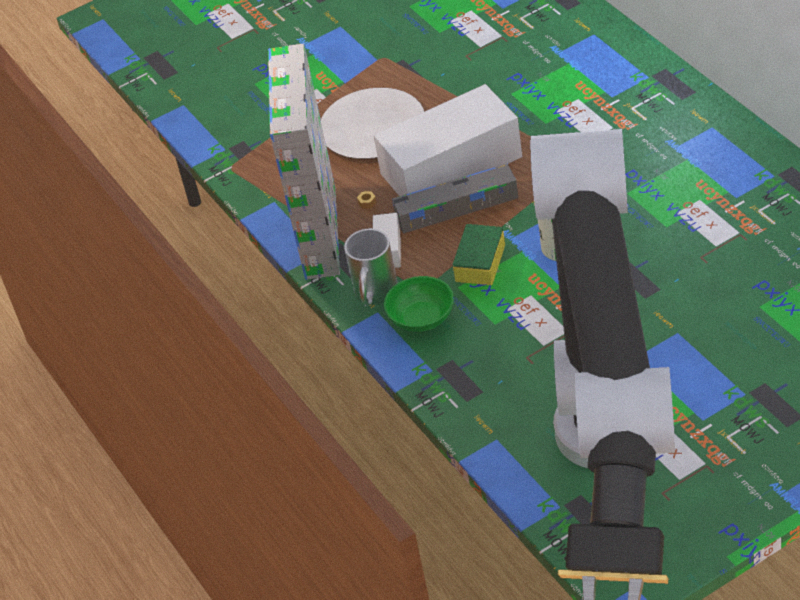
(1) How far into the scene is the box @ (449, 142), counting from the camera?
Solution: ~3.1 m
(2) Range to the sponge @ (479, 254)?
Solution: ~2.9 m
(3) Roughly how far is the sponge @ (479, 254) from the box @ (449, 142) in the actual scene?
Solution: ~0.2 m
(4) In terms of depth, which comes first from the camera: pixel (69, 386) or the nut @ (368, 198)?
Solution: The nut @ (368, 198)
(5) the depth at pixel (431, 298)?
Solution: ~2.9 m
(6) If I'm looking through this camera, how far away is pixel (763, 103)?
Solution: ~3.1 m
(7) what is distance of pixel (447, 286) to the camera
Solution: ~2.9 m
